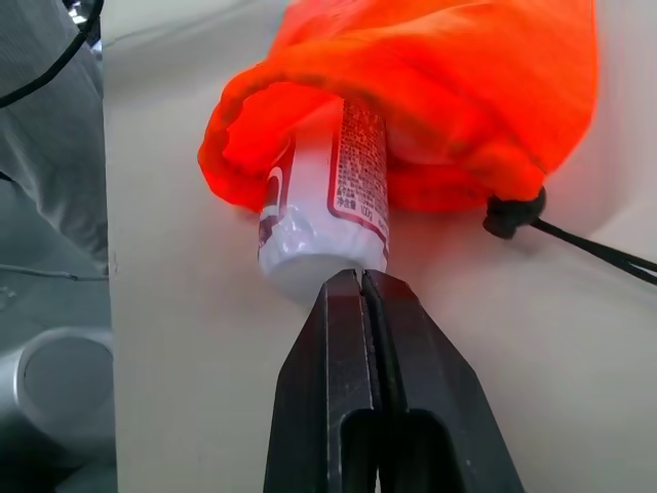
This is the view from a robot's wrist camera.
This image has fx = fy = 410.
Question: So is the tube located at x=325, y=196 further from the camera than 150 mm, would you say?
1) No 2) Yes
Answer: 1

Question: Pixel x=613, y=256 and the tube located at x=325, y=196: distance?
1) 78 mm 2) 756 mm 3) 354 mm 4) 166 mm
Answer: 1

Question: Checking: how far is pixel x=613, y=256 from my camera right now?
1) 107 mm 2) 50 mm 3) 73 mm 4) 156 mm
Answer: 1

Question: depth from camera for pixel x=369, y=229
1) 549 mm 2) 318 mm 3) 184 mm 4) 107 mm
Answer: 4

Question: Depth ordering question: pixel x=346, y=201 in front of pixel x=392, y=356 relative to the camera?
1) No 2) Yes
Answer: 1

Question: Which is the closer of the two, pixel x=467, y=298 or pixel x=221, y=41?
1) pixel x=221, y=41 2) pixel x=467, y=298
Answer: 2

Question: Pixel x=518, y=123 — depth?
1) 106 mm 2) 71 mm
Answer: 1

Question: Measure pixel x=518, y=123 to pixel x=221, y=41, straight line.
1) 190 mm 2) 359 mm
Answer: 1

